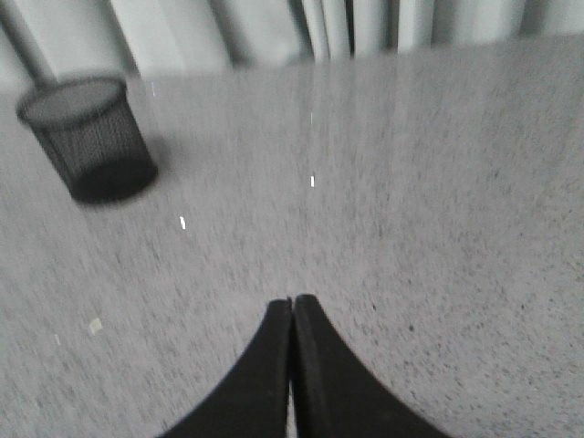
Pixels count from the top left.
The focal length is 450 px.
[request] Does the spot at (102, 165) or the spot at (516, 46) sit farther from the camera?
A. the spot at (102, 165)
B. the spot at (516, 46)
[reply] B
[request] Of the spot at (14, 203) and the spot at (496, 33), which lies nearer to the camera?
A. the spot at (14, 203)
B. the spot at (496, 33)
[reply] A
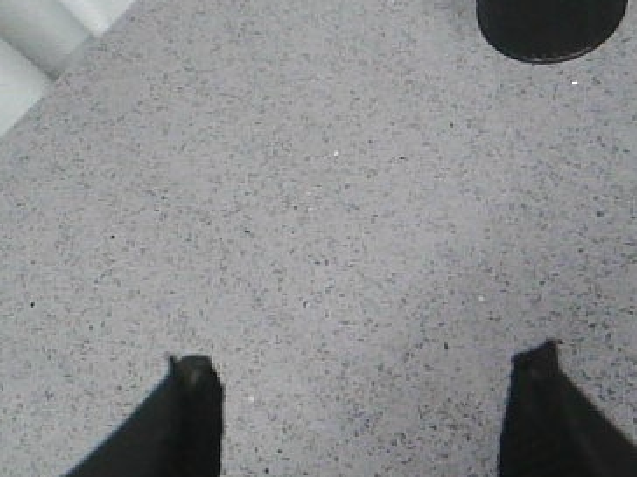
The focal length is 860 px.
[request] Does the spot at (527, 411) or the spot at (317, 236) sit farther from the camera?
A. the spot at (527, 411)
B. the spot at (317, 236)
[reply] B
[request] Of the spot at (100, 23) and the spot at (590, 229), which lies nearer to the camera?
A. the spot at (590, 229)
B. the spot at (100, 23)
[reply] A
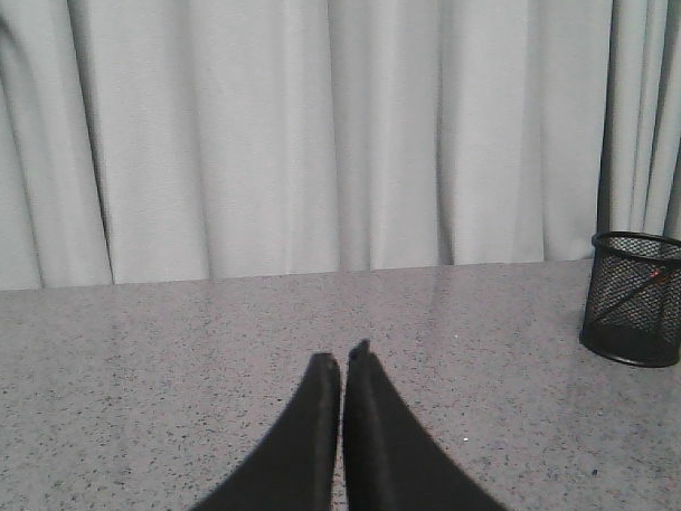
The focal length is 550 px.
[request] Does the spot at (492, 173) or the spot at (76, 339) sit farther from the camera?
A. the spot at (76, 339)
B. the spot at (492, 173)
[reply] B
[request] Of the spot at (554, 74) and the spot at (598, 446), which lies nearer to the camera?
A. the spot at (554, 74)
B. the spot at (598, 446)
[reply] B
